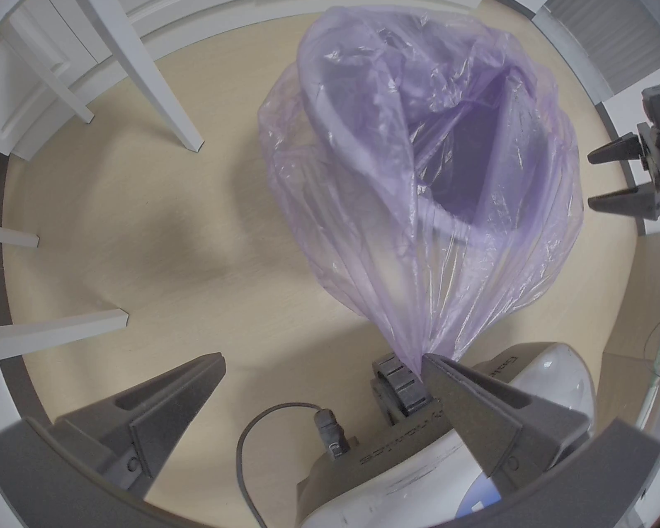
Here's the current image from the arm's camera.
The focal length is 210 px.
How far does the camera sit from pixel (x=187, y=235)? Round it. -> Looks like 12 in.
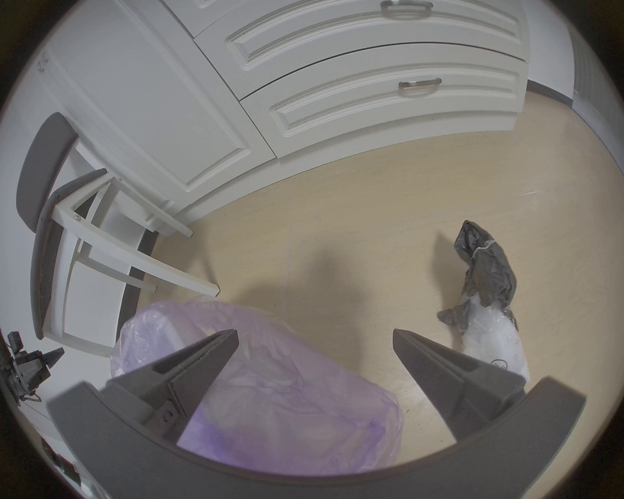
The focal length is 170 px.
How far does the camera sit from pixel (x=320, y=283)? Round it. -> Looks like 13 in.
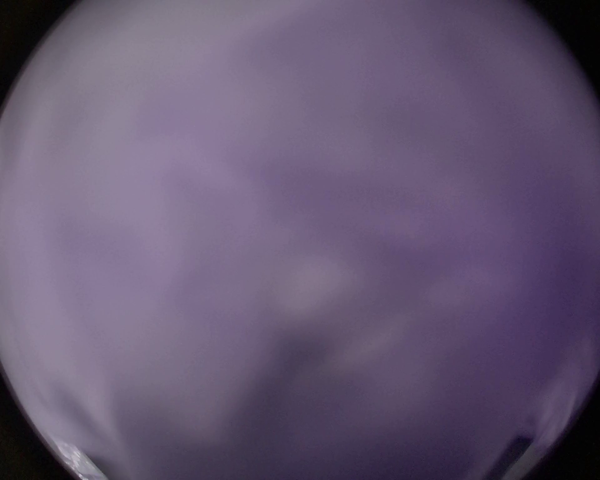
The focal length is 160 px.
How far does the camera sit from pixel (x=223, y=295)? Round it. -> Looks like 3 in.
